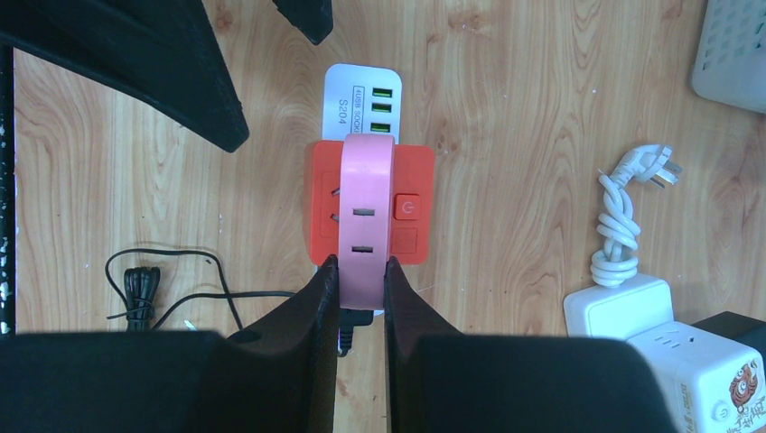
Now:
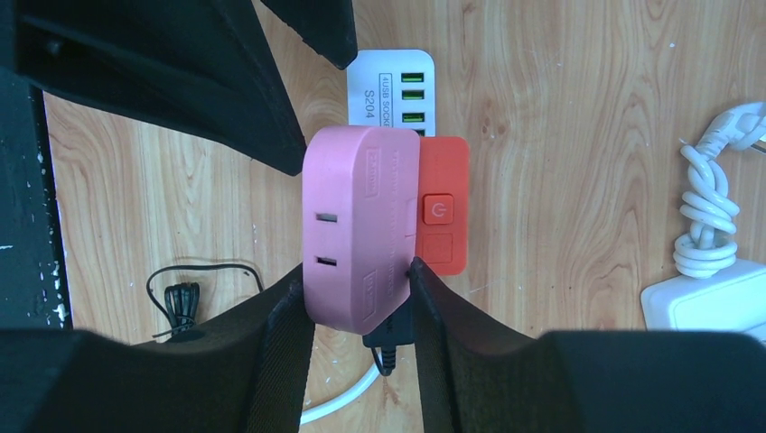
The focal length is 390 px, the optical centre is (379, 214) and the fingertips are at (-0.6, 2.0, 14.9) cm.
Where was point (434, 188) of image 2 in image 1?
[405, 188]
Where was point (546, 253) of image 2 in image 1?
[486, 259]
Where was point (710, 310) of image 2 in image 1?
[616, 314]
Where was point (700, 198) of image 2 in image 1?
[612, 218]
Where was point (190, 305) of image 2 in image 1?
[149, 289]
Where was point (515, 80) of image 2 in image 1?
[467, 105]
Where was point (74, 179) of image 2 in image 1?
[37, 155]
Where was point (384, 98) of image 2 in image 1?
[356, 108]
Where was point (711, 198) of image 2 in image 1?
[620, 219]
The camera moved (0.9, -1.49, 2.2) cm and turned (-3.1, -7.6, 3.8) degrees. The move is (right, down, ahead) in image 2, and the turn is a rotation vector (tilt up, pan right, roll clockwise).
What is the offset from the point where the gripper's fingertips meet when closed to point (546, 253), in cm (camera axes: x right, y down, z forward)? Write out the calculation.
Match in image 1: (486, 259)
Lens distortion: small
With the camera's turn undone = (486, 259) rotated by (3.1, 7.6, -3.8) degrees = (546, 230)
Disparity in y = 230 - 253 = -23 px
Pixels from centre = 230 - 214 = 16 px
Depth = (focal length * move down - pixels from centre * move ahead) / disparity = (390 * (-1.49) - 16 * 2.2) / (-23) = (-581.1 - 35.2) / (-23) = -616.3 / (-23) = 26.8 cm
Right of the camera = (x - centre x) * depth / focal length = (546 - 379) * 26.8 / 390 = 11.5 cm
Down from the camera = (y - centre y) * depth / focal length = (253 - 214) * 26.8 / 390 = 2.7 cm
Offset = (right, down, depth) - fingertips = (11.5, 2.7, 26.8) - (-0.6, 2.0, 14.9) = (12.1, 0.7, 11.9) cm
Between the fingers? no
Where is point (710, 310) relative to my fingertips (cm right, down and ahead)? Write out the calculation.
Match in image 1: (616, 314)
Lens distortion: small
With the camera's turn undone = (616, 314) rotated by (3.1, 7.6, -3.8) degrees = (696, 281)
Disparity in y = 281 - 310 = -29 px
Pixels from centre = 281 - 214 = 67 px
Depth = (focal length * move down - pixels from centre * move ahead) / disparity = (390 * (-1.49) - 67 * 2.2) / (-29) = (-581.1 - 147.4) / (-29) = -728.5 / (-29) = 25.1 cm
Right of the camera ~ 21.6 cm
Down from the camera ~ 6.3 cm
Offset = (right, down, depth) - fingertips = (21.6, 6.3, 25.1) - (-0.6, 2.0, 14.9) = (22.2, 4.3, 10.2) cm
Between the fingers? no
